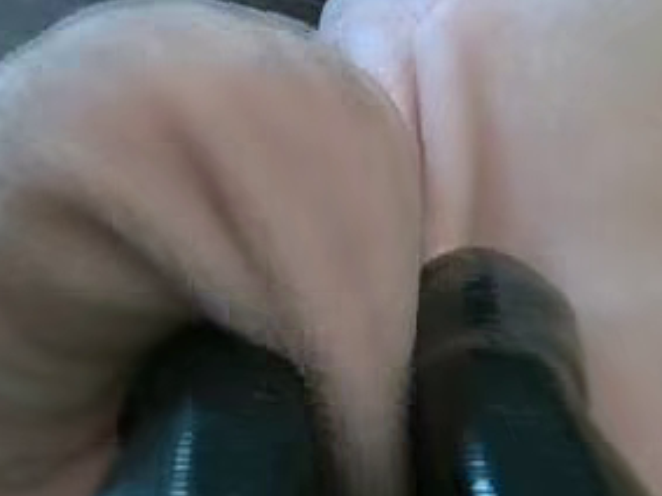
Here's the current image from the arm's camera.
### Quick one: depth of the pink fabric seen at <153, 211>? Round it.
7 centimetres

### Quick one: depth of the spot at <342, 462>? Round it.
7 centimetres

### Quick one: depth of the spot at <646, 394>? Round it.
10 centimetres

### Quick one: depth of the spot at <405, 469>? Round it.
7 centimetres

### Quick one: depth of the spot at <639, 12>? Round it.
13 centimetres

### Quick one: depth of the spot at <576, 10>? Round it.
13 centimetres

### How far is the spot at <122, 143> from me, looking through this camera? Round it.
7 centimetres

